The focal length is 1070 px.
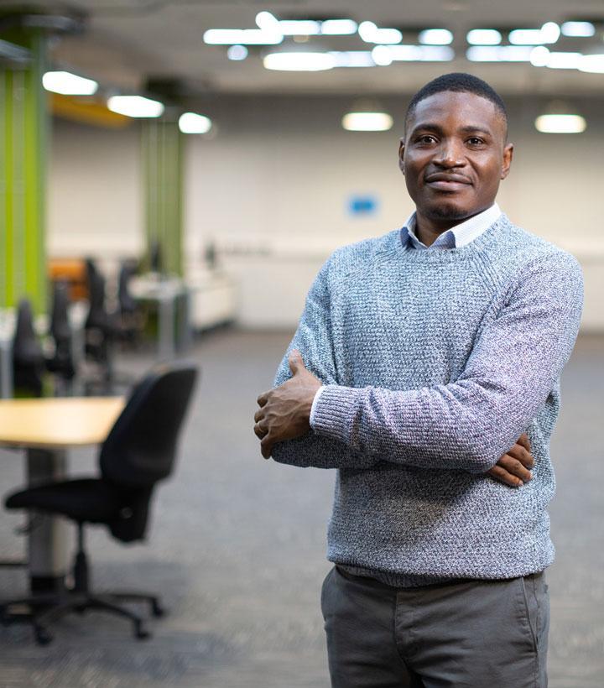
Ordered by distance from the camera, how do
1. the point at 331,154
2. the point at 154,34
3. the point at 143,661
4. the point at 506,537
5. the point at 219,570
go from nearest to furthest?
the point at 506,537 → the point at 143,661 → the point at 219,570 → the point at 154,34 → the point at 331,154

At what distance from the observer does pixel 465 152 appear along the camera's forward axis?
167 cm

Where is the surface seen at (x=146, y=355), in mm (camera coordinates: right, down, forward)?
(-1947, 142, 13359)

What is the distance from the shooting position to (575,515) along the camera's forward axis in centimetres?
575

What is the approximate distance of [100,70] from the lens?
46.4 feet

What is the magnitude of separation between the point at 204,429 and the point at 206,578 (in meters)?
3.62

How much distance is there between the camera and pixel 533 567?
5.40ft

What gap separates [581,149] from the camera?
1666cm

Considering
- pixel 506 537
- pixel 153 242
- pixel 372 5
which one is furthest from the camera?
pixel 153 242

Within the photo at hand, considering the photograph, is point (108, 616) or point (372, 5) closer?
point (108, 616)

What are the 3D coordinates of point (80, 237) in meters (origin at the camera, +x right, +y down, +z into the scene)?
(-3.62, -1.73, 17.42)

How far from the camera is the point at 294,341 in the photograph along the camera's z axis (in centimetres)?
180

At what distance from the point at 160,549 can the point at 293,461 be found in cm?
355

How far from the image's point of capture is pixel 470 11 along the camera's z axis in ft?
30.9

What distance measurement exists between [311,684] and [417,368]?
222cm

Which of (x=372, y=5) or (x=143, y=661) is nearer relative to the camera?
(x=143, y=661)

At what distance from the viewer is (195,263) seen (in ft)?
54.7

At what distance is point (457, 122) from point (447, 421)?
0.48 metres

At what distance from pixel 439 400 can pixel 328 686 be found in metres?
2.26

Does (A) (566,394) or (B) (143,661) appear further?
(A) (566,394)

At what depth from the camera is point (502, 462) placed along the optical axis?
5.30 feet

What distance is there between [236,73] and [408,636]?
43.6 feet

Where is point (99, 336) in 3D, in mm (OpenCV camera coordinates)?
(-1934, -68, 10195)
